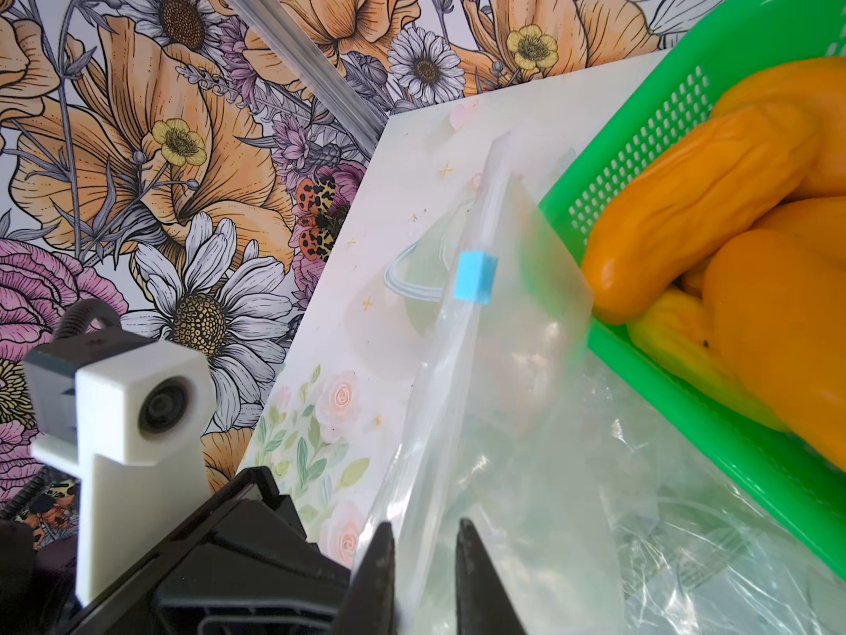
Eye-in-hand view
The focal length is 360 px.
required end effector move to reach the green basket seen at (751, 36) - 23.6 cm right; 15.2 cm up; 26.0 cm forward
